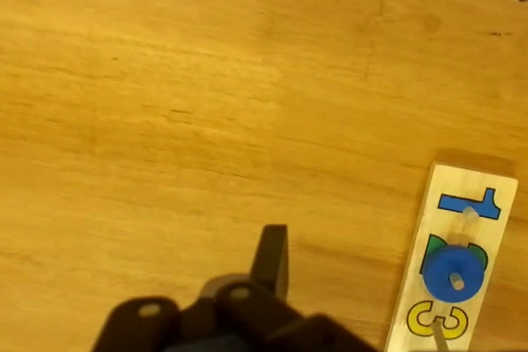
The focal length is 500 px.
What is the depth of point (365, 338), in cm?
34.9
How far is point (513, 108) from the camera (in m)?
0.306
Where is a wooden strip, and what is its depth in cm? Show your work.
Position in the image: (461, 218)
Endpoints: (408, 256), (491, 278)
Span in pixels = √((491 − 408)² + (278 − 256)²) = 86 px
True span ≈ 5.8 cm
Distance = focal length × true span / span in pixels = 500 × 5.8 / 86 = 33.7 cm
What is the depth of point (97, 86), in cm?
30.6
